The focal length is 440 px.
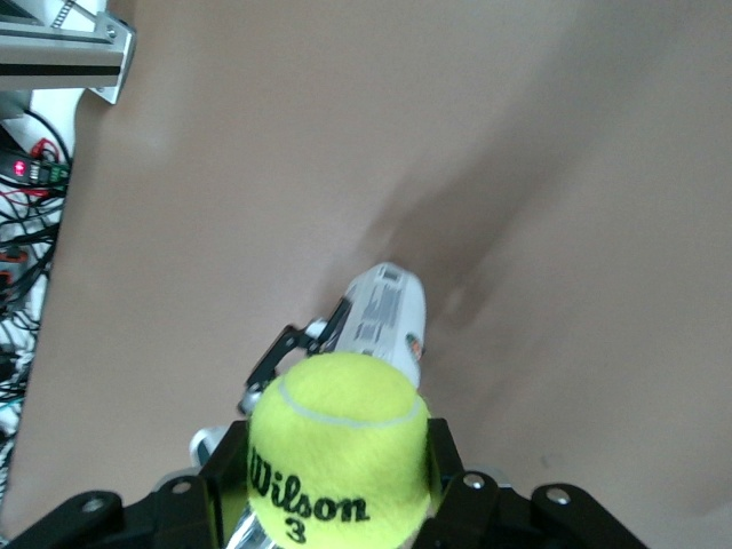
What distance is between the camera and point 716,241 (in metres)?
0.39

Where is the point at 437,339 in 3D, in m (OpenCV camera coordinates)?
(0.078, 0.071, 0.502)

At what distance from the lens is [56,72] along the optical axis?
0.40 meters

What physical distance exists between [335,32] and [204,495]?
0.40 meters

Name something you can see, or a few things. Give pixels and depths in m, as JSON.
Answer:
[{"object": "pale tube", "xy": [383, 312], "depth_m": 0.283}]

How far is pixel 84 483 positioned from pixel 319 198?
769 millimetres

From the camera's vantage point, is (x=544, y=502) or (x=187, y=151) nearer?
(x=544, y=502)

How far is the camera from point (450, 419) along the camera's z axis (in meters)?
0.54

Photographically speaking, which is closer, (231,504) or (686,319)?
(231,504)

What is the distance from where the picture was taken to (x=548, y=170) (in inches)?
15.91

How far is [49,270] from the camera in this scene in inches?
24.28

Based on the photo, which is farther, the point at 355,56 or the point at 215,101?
the point at 215,101

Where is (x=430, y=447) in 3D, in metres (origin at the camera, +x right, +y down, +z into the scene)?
(0.019, 0.053, 0.137)

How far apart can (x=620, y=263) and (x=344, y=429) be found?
0.39m

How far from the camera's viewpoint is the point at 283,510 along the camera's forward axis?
0.12 meters

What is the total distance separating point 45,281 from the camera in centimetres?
62.7

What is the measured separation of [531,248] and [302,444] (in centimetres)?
36.9

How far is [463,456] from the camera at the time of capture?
1.839 ft
